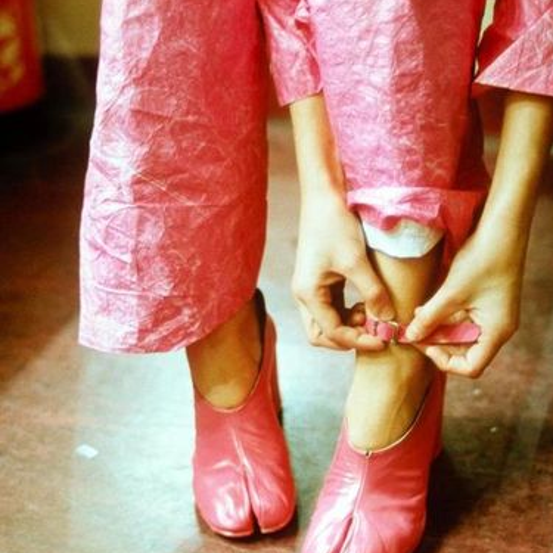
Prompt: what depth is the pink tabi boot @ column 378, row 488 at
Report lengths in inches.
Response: Depth: 44.5 in.

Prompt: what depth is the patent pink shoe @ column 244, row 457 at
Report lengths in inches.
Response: Depth: 46.0 in.

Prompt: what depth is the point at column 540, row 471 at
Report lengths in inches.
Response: Depth: 48.5 in.

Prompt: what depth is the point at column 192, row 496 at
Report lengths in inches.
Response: Depth: 47.3 in.

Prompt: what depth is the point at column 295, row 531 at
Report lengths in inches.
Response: Depth: 45.5 in.

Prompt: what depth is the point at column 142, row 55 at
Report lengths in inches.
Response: Depth: 40.7 in.

